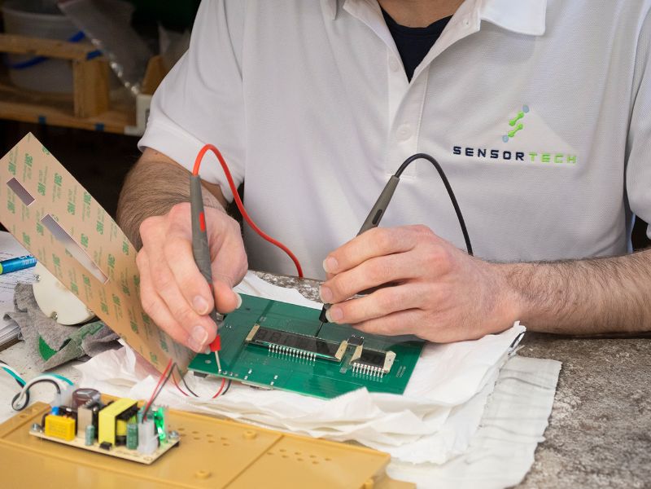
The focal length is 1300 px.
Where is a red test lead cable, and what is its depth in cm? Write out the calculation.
Location: (203, 234)
Endpoints: (207, 144), (222, 385)
Size in pixels = sqrt((222 - 207)^2 + (385 - 144)^2) = 241 px
True size: about 17.6 cm
Distance from the camera = focal length * true size / size in pixels = 1300 * 17.6 / 241 = 94.9 cm
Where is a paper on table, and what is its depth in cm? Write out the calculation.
Location: (348, 407)
Endpoints: (85, 385), (482, 401)
Size in pixels = sqrt((482 - 85)^2 + (401 - 385)^2) = 397 px
True size: about 27.6 cm
Distance from the camera = focal length * true size / size in pixels = 1300 * 27.6 / 397 = 90.4 cm
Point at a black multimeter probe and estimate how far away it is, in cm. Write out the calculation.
Location: (385, 204)
Endpoints: (316, 334), (442, 168)
Size in pixels = sqrt((442 - 316)^2 + (334 - 168)^2) = 208 px
True size: about 16.2 cm
Distance from the camera = focal length * true size / size in pixels = 1300 * 16.2 / 208 = 101.2 cm
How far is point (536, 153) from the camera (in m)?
1.18
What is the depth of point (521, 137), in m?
1.18
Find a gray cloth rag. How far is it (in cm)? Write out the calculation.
Location: (56, 334)
Endpoints: (7, 313), (116, 347)
Size in pixels = sqrt((116 - 7)^2 + (347 - 313)^2) = 114 px
True size: about 8.8 cm
Distance from the camera = focal length * true size / size in pixels = 1300 * 8.8 / 114 = 100.4 cm
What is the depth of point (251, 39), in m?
1.27
